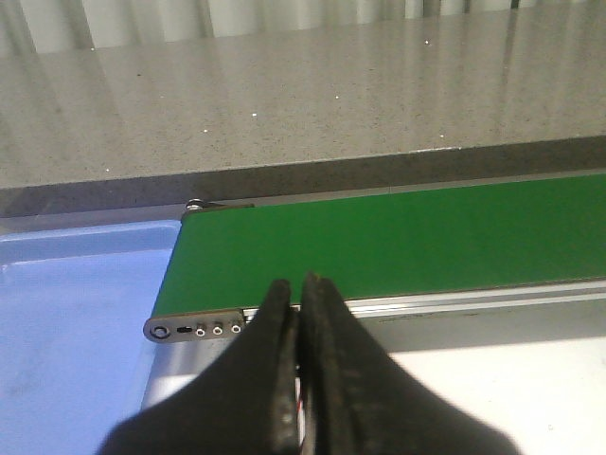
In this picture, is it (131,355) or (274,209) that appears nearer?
(131,355)

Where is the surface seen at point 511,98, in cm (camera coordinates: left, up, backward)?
(-27.5, 14.3, -61.8)

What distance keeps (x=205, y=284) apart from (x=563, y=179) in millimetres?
374

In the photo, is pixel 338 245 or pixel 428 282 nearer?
pixel 428 282

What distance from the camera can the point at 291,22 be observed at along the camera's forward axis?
3.559ft

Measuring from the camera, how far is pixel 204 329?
37.8cm

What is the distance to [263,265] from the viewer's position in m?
0.418

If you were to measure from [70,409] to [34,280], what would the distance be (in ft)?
0.675

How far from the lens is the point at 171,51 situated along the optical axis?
39.99 inches

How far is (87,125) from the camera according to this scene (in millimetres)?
677

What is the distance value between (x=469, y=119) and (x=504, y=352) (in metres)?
0.290

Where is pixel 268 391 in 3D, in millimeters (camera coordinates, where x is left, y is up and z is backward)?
(5, -28, -72)

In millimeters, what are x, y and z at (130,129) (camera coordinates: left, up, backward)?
(242, 107, -651)

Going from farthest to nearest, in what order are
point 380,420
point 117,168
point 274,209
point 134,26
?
point 134,26 > point 117,168 > point 274,209 > point 380,420

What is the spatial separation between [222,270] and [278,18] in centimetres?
82.5

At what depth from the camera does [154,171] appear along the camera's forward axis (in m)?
0.536

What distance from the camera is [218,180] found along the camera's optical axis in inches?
21.03

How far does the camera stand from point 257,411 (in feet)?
0.217

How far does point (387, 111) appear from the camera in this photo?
2.040ft

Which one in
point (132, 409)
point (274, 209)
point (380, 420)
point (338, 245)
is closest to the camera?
point (380, 420)

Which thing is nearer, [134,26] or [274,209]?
[274,209]

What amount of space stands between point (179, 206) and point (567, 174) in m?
0.449
